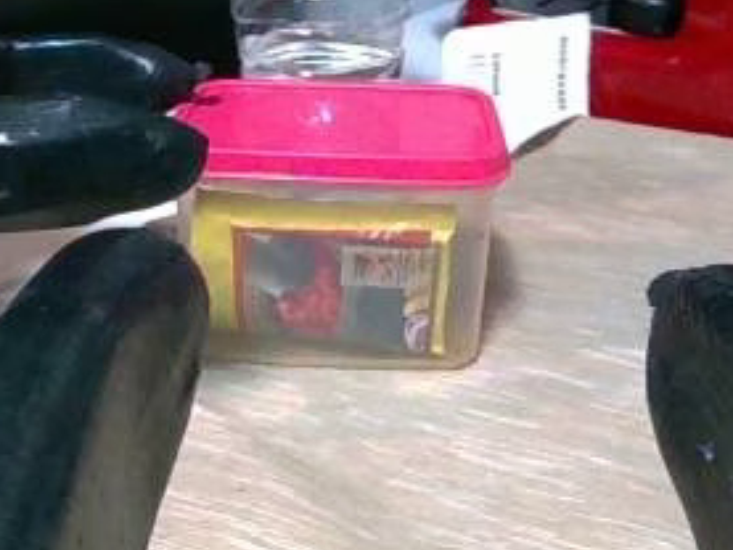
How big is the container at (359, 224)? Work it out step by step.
True span ≈ 8.2 cm
Opposite edges: (181, 220), (491, 227)
Span in the image = √((491 - 181)² + (227 - 220)²) = 310 px
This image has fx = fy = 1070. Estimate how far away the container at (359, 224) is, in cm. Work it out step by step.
Distance = focal length · true span / span in the image = 1070 · 8.2 / 310 = 28.3 cm
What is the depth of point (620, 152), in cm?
45.3
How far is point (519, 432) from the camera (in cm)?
27.3
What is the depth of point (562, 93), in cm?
48.2
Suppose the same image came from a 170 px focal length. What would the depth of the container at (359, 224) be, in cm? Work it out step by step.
Distance = focal length · true span / span in the image = 170 · 8.2 / 310 = 4.5 cm
